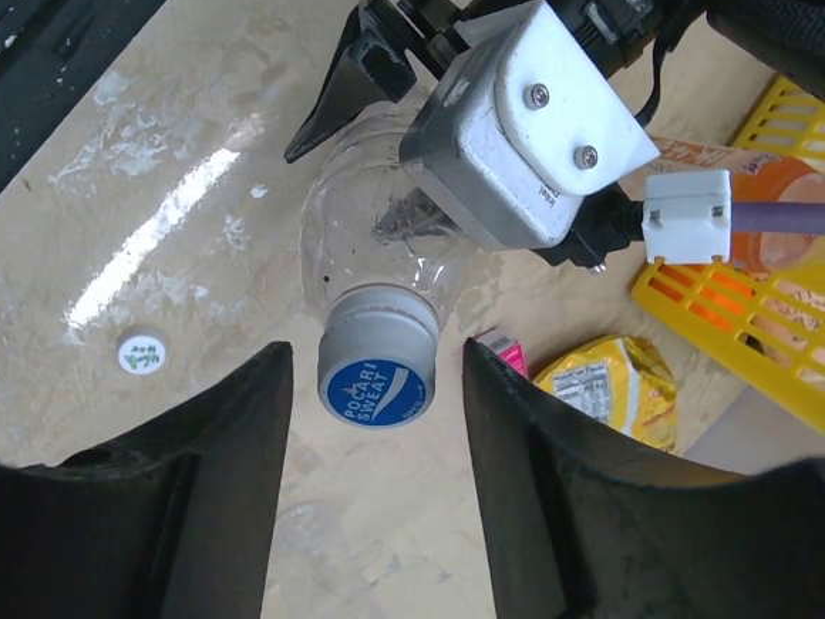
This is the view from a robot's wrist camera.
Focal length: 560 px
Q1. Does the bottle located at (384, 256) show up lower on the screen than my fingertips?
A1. No.

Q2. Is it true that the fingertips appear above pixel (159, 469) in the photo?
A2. Yes.

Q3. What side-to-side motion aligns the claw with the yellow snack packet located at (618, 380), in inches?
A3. 8.4 in right.

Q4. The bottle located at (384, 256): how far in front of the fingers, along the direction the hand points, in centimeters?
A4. 2.5 cm.

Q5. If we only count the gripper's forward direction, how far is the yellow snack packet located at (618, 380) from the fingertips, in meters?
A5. 0.172 m.

